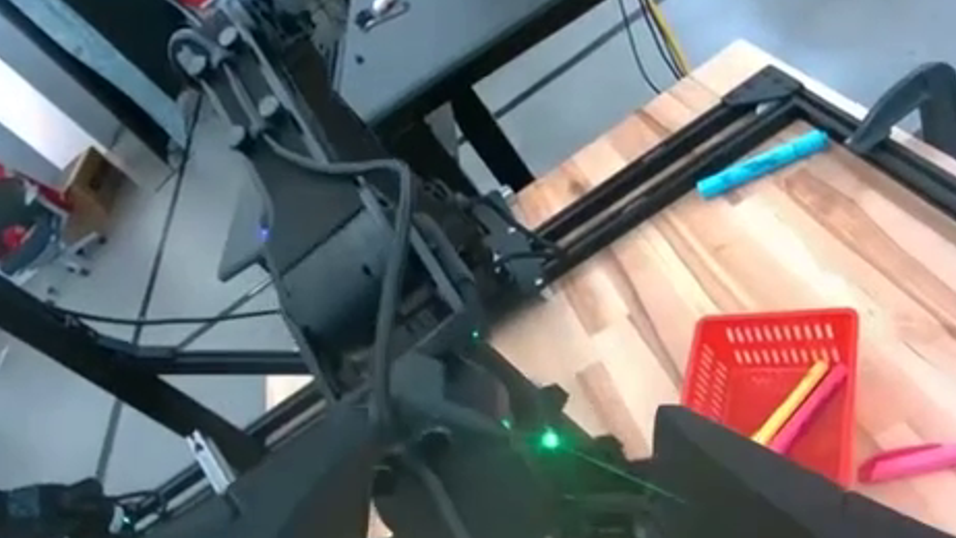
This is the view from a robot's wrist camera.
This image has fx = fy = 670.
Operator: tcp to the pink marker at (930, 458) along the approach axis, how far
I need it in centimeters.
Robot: Estimated 27.5 cm.
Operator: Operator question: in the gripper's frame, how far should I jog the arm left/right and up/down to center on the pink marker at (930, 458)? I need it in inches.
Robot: It's 11.7 in to the right and 7.0 in down in the gripper's frame.
